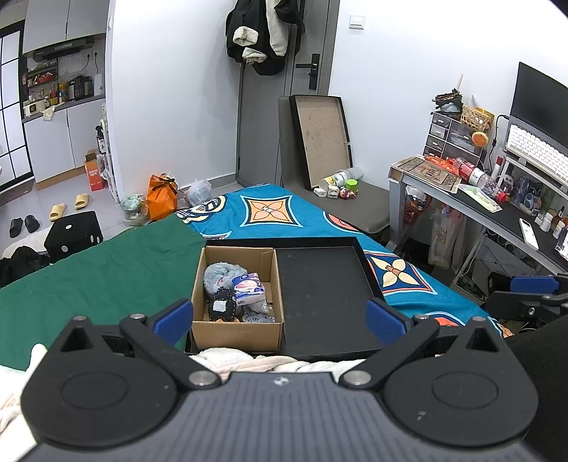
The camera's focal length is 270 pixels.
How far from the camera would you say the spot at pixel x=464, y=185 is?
25.2 inches

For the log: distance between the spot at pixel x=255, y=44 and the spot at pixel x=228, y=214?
39.8 inches

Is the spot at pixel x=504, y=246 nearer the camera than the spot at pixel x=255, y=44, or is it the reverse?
the spot at pixel x=504, y=246

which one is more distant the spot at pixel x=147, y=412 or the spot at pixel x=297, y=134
the spot at pixel x=297, y=134

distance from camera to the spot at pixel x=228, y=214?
32.9 inches

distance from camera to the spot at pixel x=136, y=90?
48.6 inches

